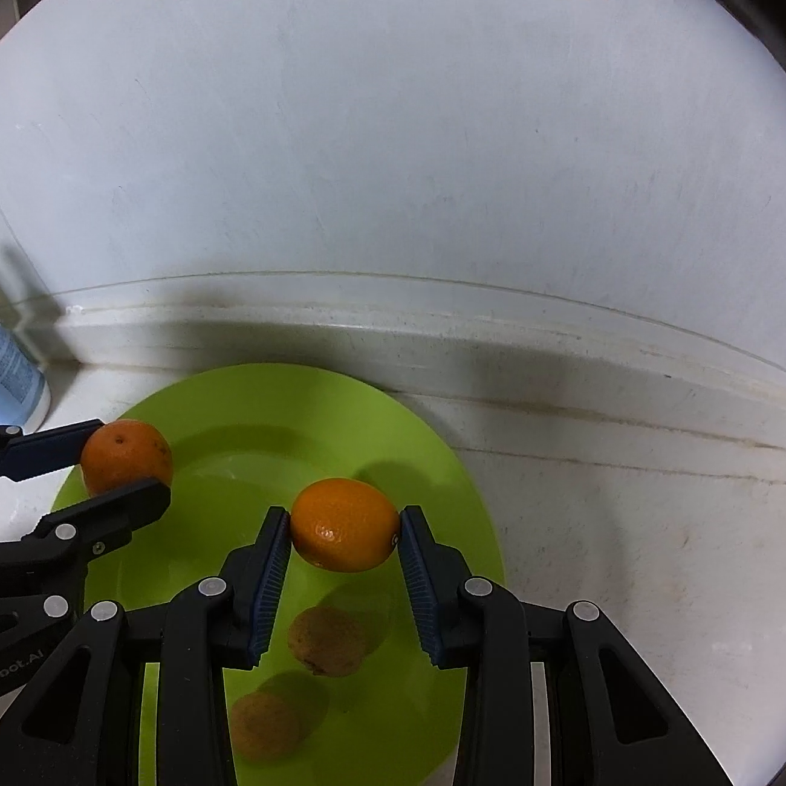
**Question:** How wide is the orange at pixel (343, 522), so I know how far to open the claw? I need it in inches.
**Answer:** 1.3

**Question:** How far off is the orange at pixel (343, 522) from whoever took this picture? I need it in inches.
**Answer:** 4.2

